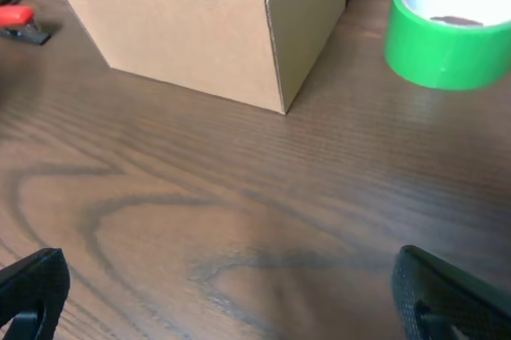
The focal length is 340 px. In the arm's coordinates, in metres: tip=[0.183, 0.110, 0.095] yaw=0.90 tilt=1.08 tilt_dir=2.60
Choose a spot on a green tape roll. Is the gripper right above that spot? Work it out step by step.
Green tape roll: pixel (470, 3)
Where the gripper would land: (277, 333)
Error right in the image ≈ 0.168 m
Error up in the image ≈ 0.216 m
Image right, in the arm's axes = (cos(yaw), sin(yaw)) = (cos(0.90), sin(0.90)) = (0.622, 0.783)
Image up, in the arm's axes = (-sin(yaw), cos(yaw)) = (-0.783, 0.622)
Move = error right · image right + error up · image up = 0.168 · (0.622, 0.783) + 0.216 · (-0.783, 0.622) = (-0.065, 0.266) m
Goal = tip + move = (0.183, 0.110) + (-0.065, 0.266) = (0.118, 0.376) m
Length of the move = √((-0.065)² + 0.266²) = 0.274 m
Lined up (within 0.02 m)? 0.274 ≥ 0.02, so no
